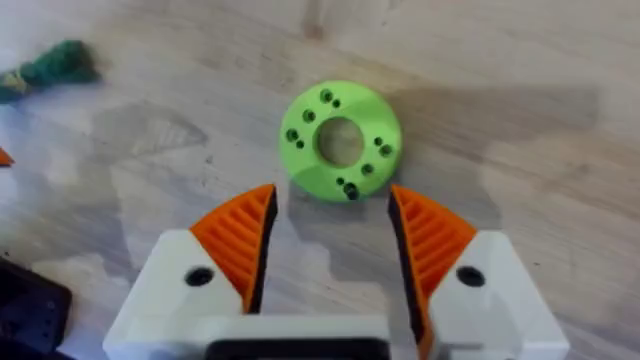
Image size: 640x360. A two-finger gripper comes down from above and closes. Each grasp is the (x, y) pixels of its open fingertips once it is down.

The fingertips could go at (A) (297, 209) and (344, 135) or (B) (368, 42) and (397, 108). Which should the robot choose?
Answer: A

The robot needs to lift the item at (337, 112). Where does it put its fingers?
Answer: [[308, 76], [338, 138]]

